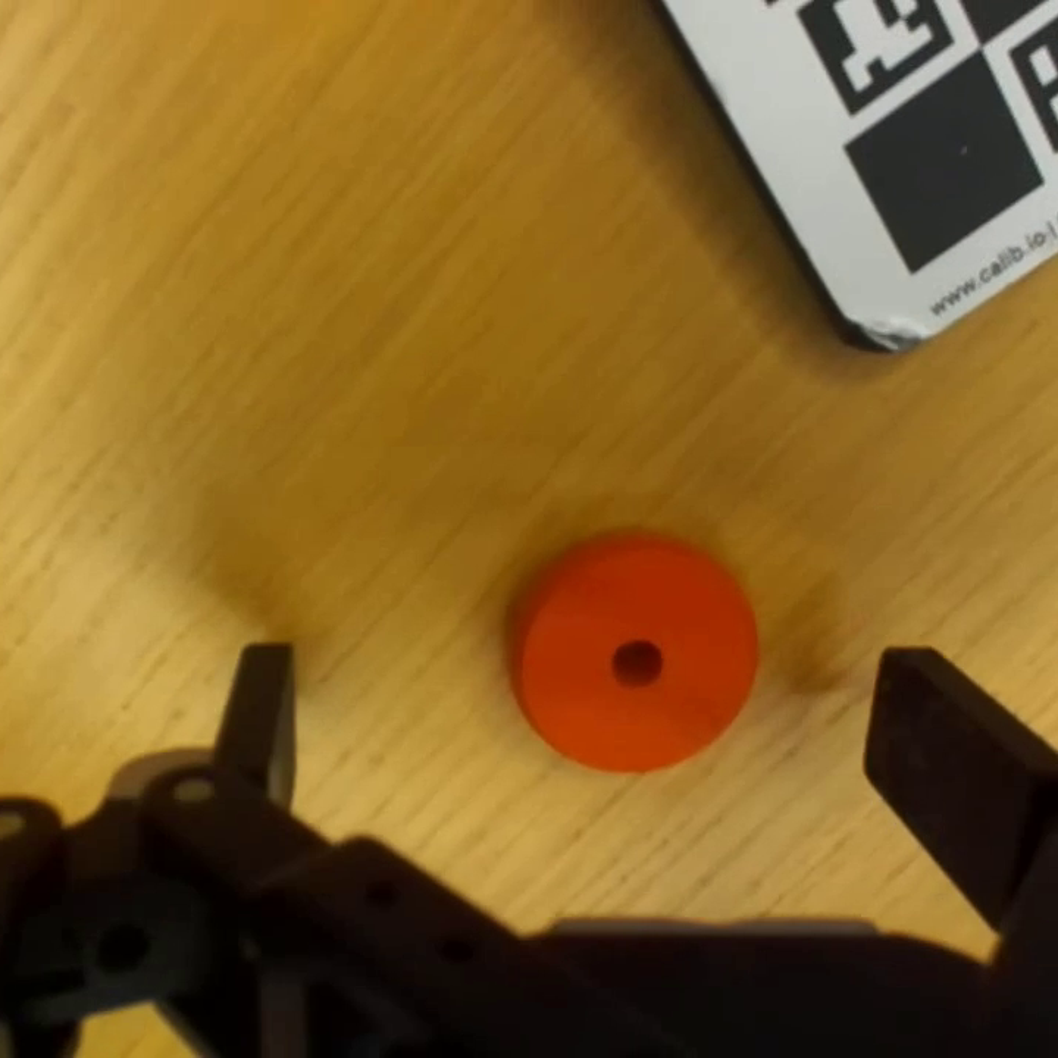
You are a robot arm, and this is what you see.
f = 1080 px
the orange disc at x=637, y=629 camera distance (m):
0.155
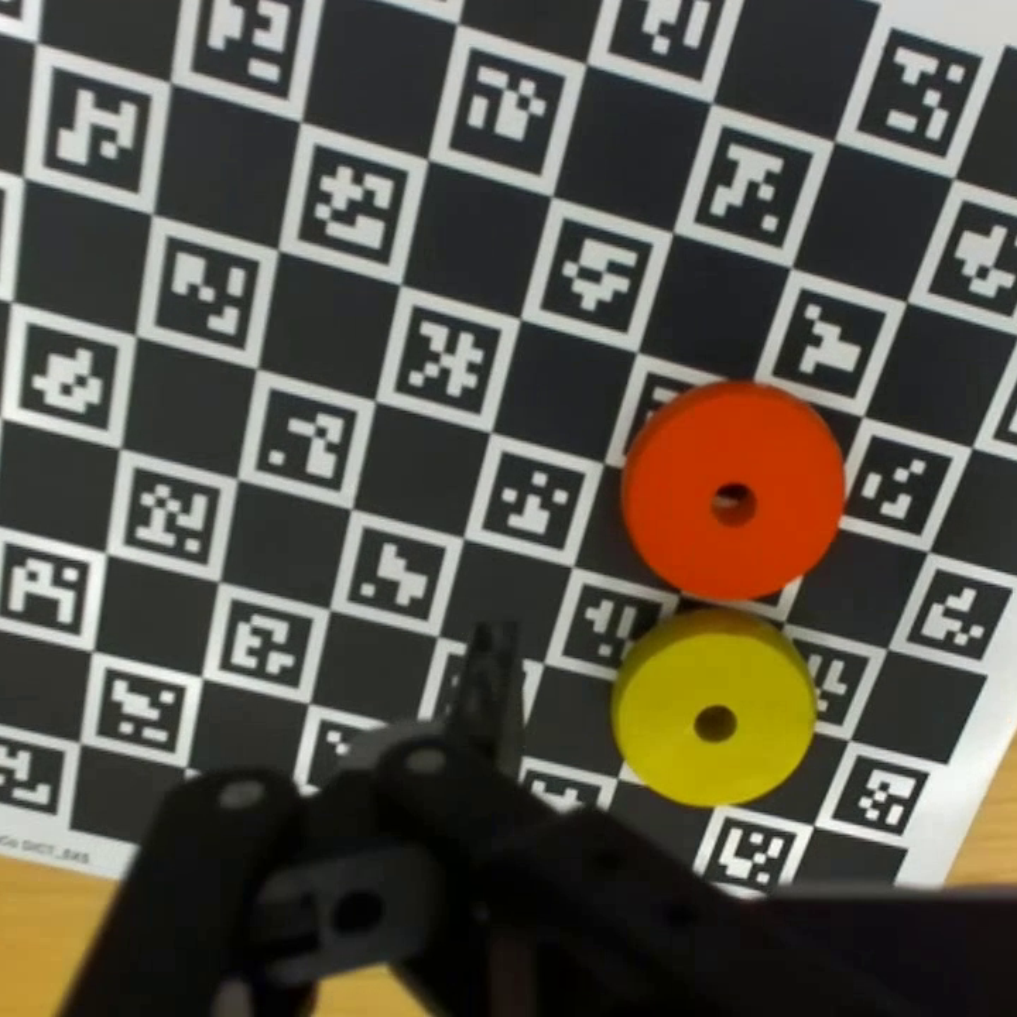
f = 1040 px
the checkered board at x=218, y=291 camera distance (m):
0.169
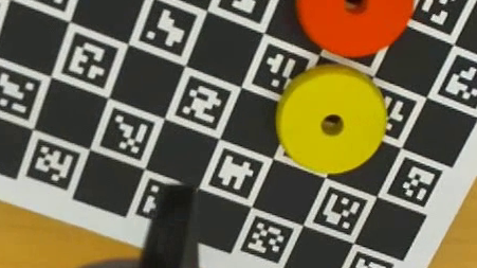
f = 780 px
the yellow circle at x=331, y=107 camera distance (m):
0.254
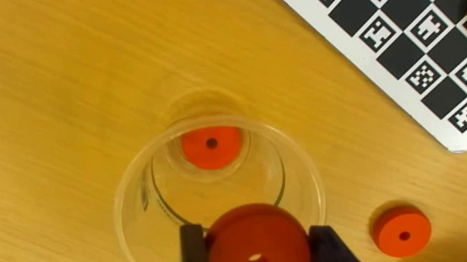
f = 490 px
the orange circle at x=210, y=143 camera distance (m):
0.295
